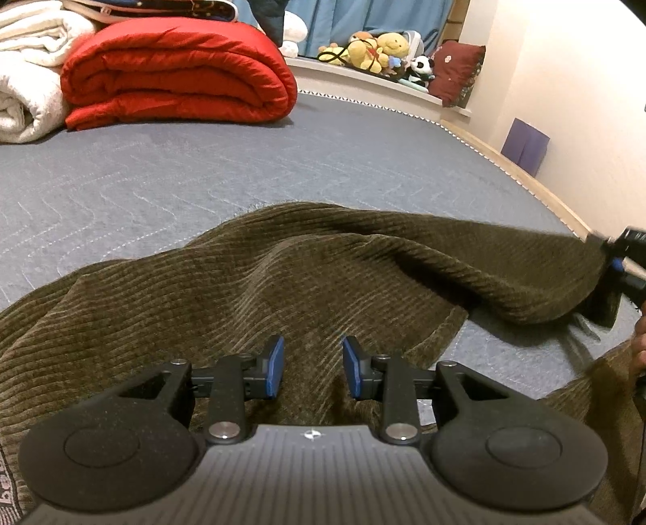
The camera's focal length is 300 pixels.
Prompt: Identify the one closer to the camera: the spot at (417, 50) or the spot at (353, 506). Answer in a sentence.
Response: Comparing how far the spot at (417, 50) and the spot at (353, 506) are from the camera, the nearer is the spot at (353, 506).

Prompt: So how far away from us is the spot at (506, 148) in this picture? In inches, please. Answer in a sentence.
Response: The distance from the camera to the spot at (506, 148) is 48.8 inches.

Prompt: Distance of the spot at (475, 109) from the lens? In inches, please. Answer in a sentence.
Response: The z-distance from the camera to the spot at (475, 109) is 54.0 inches.

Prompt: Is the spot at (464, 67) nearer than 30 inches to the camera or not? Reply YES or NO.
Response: NO

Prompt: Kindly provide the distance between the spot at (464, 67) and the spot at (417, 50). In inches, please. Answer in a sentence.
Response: The actual distance between the spot at (464, 67) and the spot at (417, 50) is close to 15.4 inches.

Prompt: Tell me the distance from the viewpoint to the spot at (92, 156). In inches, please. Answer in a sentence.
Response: In this image, the depth of the spot at (92, 156) is roughly 16.6 inches.

